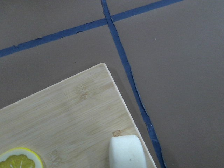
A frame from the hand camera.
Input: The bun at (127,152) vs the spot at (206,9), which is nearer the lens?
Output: the bun at (127,152)
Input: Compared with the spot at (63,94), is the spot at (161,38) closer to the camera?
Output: no
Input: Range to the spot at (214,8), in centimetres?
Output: about 25.1 centimetres
